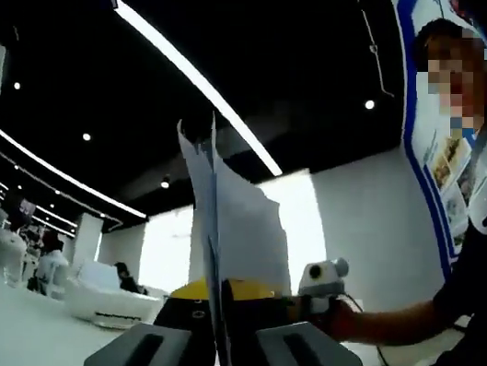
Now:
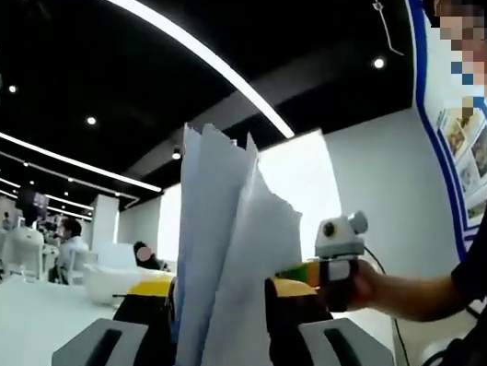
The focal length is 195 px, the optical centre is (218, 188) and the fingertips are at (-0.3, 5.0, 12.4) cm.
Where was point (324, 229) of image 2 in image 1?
[310, 271]
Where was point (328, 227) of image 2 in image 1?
[314, 269]
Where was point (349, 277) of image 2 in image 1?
[328, 311]
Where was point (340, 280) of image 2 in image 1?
[320, 313]
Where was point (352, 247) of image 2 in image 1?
[334, 288]
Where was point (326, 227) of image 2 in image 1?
[312, 269]
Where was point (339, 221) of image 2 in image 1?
[324, 265]
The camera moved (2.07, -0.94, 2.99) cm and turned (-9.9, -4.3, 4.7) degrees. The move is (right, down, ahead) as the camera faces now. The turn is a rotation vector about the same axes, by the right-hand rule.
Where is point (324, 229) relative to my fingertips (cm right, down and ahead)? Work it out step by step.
Same point in image 1: (310, 271)
Lens distortion: too large to triangulate
Estimated depth: about 27.0 cm
Right of the camera: about 16.8 cm
Down from the camera: about 6.4 cm
From the fingertips = (right, down, depth) - fingertips = (16.8, 6.4, 27.0) - (-0.3, 5.0, 12.4) = (17.1, 1.4, 14.6) cm
Between the fingers? no
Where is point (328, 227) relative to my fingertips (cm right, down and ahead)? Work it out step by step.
Same point in image 1: (314, 269)
Lens distortion: too large to triangulate
Estimated depth: about 26.6 cm
Right of the camera: about 17.2 cm
Down from the camera: about 6.0 cm
From the fingertips = (right, down, depth) - fingertips = (17.2, 6.0, 26.6) - (-0.3, 5.0, 12.4) = (17.5, 1.0, 14.2) cm
Between the fingers? no
